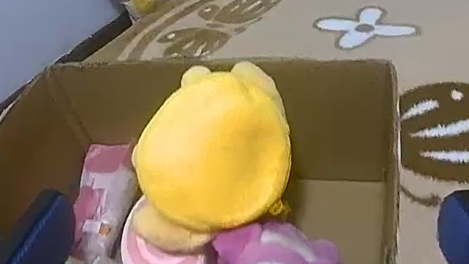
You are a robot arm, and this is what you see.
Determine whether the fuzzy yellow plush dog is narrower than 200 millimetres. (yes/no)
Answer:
Yes.
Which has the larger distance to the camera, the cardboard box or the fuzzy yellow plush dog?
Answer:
The cardboard box.
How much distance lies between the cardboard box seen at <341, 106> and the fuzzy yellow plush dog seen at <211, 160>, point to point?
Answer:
91 millimetres.
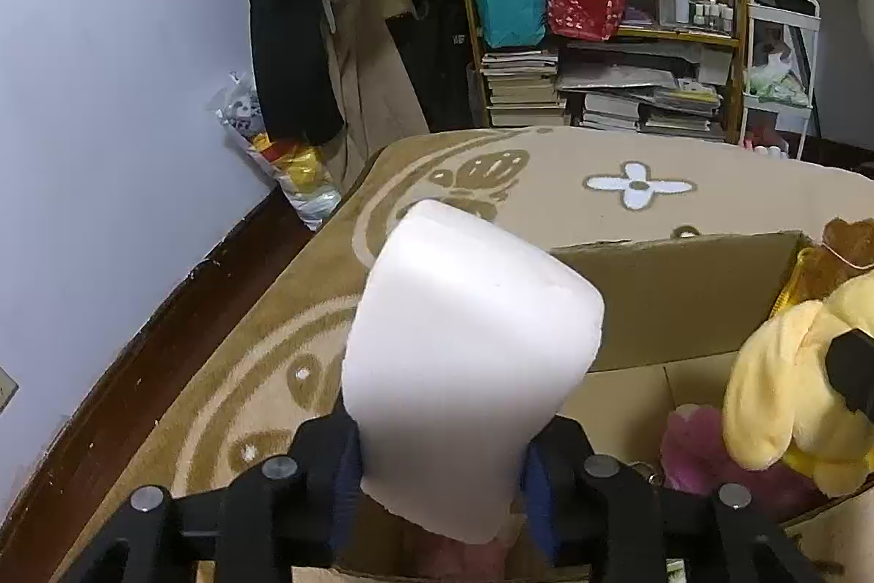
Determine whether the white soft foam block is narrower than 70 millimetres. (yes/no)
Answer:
Yes.
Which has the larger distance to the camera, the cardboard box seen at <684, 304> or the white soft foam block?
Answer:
The cardboard box.
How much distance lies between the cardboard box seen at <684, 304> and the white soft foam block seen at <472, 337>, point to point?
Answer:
190 millimetres.
